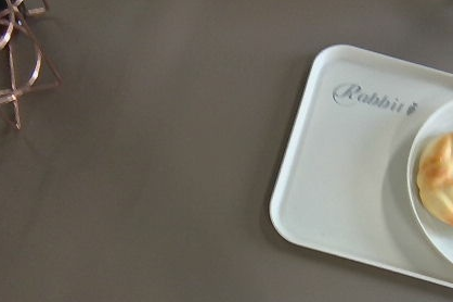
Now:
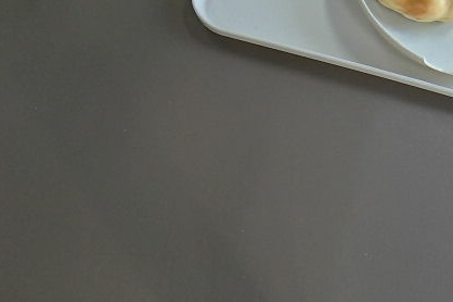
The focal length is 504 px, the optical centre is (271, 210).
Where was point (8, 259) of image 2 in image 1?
out of view
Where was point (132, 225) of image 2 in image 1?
out of view
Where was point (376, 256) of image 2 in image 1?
out of view
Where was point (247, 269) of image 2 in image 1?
out of view
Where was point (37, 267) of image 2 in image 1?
out of view
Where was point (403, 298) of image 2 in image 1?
out of view
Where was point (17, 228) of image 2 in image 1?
out of view
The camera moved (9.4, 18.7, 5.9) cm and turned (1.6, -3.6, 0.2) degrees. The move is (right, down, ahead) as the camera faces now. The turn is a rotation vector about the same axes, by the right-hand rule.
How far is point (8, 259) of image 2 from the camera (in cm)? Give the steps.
In image 1: out of view, so can't triangulate
Depth ≈ 35.8 cm
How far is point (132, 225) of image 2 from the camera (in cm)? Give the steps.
In image 1: out of view, so can't triangulate
Depth ≈ 36.7 cm
